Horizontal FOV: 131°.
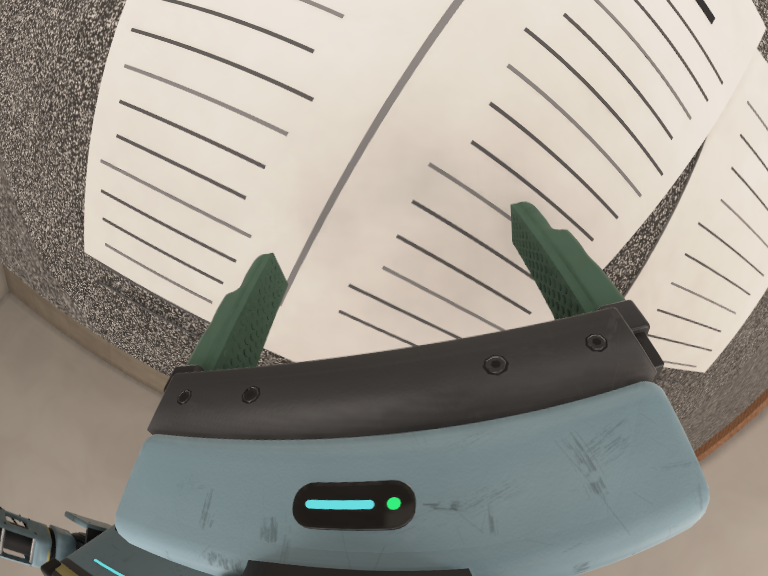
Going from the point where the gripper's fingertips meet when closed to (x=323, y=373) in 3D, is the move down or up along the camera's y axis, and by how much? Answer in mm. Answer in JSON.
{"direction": "down", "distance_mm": 37}

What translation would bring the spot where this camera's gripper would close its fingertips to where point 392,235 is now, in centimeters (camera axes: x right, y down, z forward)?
(0.2, -1.1, 4.4)

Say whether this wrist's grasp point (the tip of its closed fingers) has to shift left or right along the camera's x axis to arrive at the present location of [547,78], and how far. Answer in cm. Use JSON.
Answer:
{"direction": "right", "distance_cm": 8.2}

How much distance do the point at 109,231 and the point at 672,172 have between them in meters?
0.405

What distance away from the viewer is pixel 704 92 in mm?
120

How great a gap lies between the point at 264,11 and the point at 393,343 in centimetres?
22.9

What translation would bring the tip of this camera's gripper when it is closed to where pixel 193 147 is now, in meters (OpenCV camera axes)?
(-0.115, -0.063, 0.012)

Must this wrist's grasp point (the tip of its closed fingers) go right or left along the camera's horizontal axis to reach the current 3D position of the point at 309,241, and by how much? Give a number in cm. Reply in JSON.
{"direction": "left", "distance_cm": 4.8}

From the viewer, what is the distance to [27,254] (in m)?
0.208

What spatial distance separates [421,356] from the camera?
65mm

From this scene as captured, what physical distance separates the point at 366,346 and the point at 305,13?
0.720 ft

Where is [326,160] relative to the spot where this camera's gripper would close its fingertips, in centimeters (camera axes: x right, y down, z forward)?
(-3.4, -4.9, 1.9)

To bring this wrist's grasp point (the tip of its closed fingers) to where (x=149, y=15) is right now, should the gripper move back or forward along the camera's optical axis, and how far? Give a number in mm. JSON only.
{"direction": "back", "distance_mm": 39}

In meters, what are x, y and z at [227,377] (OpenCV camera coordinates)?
(-0.037, 0.021, 0.072)

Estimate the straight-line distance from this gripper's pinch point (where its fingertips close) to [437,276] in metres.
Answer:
0.068

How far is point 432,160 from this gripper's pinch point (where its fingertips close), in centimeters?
5.6

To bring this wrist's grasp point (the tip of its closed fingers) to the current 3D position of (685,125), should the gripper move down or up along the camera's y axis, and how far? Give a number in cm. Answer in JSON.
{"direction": "up", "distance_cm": 8.6}

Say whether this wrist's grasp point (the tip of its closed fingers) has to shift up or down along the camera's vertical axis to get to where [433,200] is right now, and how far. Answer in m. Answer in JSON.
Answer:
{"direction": "up", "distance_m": 0.029}

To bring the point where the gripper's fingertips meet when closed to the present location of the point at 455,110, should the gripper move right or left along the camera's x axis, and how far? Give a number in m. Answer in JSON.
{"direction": "right", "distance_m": 0.033}

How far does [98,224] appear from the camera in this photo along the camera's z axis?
19.1 cm
